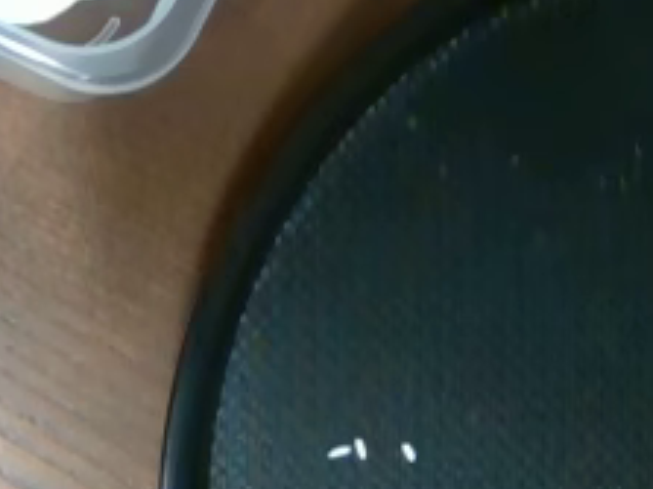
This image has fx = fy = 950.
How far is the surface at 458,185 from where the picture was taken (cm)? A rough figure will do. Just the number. 29
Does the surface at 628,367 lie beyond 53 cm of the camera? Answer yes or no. No
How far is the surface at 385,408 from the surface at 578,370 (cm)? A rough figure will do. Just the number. 6
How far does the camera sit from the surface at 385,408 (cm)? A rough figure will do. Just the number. 28
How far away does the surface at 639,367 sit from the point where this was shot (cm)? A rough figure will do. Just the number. 31
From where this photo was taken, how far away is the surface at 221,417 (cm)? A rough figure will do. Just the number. 27
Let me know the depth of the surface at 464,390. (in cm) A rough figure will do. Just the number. 29
